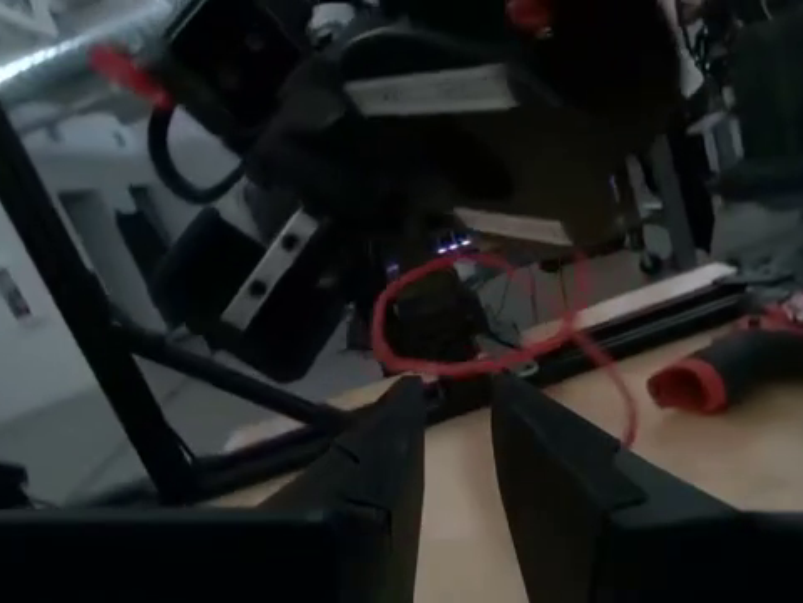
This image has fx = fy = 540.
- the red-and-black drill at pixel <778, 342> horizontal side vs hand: Right
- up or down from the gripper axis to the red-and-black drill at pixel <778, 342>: Down
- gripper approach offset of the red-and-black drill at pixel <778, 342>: 12.2 inches
